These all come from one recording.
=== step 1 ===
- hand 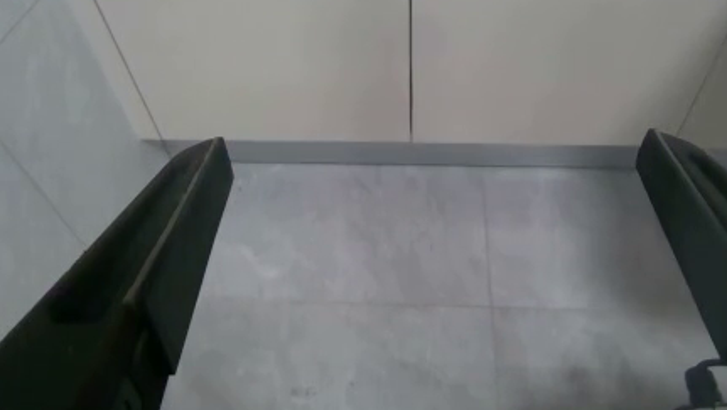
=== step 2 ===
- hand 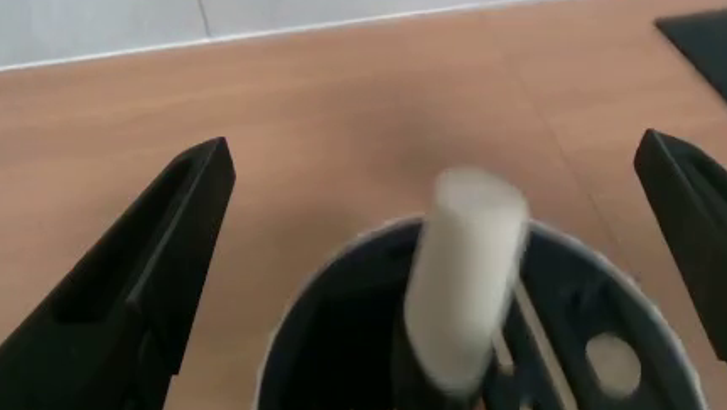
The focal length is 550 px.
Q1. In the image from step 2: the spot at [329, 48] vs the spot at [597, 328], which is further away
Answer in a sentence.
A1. That's the spot at [329, 48].

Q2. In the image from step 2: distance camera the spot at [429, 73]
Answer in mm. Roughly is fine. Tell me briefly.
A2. Approximately 571 millimeters.

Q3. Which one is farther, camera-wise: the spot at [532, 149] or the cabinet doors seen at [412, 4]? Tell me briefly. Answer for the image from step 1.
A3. Farther: the spot at [532, 149]

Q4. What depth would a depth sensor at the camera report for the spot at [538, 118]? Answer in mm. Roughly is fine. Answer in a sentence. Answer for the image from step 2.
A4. It's roughly 517 millimeters from the lens.

